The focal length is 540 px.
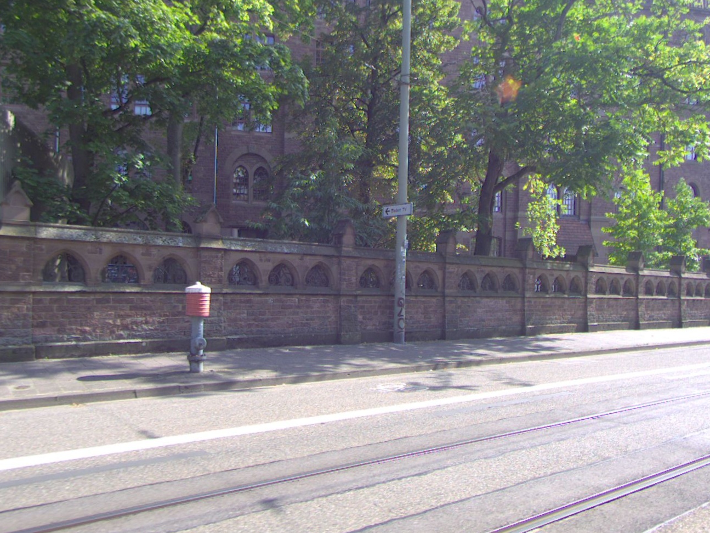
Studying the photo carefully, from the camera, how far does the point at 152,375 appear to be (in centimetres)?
776

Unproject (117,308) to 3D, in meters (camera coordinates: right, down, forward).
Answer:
(-4.32, 0.72, 9.39)

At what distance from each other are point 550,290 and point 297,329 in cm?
981

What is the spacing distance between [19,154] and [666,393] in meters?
11.9

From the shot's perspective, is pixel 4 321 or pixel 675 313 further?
pixel 675 313

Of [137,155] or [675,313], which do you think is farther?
[675,313]

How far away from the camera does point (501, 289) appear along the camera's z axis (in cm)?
1656

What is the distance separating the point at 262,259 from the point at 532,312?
9.91 meters

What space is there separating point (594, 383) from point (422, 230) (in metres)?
11.9

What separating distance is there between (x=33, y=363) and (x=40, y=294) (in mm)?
1212

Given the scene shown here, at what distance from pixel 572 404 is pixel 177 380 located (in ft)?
17.7

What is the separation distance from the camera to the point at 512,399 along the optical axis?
7.54 metres

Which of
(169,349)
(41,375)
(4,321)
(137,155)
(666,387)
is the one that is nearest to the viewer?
(41,375)

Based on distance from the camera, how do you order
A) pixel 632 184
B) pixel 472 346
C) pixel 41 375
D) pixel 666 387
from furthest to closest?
pixel 632 184 → pixel 472 346 → pixel 666 387 → pixel 41 375

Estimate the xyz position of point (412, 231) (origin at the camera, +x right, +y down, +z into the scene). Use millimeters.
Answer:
(2394, -1404, 23554)

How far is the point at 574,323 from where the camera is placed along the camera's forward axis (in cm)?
1902

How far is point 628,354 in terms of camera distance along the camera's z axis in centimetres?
1391

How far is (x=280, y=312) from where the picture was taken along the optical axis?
11698 mm

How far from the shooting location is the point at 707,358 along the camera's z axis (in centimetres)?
1307

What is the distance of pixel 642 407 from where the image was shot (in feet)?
23.9

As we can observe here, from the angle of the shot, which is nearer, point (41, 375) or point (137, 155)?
point (41, 375)

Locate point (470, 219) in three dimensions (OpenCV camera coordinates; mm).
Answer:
(3779, -1473, 18484)

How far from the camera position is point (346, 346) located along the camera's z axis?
11.8 meters
